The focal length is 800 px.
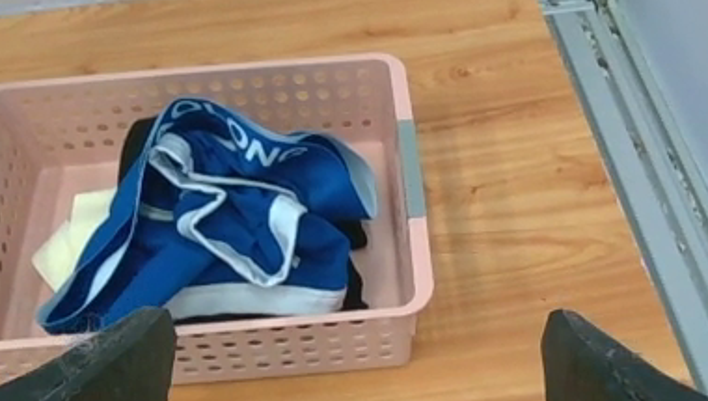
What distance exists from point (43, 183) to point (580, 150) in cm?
40.5

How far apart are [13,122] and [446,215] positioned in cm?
31.3

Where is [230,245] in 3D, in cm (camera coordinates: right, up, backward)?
(-7.1, -2.6, -46.9)

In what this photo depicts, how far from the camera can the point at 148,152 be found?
468 millimetres

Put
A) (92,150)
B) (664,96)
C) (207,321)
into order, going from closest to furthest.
(207,321), (92,150), (664,96)

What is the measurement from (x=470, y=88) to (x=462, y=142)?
5.9 centimetres

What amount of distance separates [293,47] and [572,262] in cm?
30.5

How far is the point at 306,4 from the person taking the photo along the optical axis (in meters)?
0.726

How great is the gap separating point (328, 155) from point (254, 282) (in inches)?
3.60

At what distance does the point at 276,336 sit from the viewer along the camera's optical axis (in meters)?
0.451

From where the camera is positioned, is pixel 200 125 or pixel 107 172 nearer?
pixel 200 125

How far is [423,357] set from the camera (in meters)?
0.508

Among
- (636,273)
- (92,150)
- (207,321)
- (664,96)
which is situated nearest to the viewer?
(207,321)

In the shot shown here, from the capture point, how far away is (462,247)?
55.6 centimetres

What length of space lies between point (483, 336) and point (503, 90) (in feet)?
0.737

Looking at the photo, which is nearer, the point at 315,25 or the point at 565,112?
the point at 565,112

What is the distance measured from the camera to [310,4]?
0.726 m

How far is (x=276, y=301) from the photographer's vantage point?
0.479 meters

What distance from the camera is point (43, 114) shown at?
1.911 feet

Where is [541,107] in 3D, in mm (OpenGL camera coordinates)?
(150, 74, -632)

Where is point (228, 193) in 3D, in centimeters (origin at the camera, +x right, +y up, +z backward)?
(-7.3, 0.4, -47.7)

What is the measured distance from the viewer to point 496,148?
60.8 cm

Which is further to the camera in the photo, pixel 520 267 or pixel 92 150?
pixel 92 150
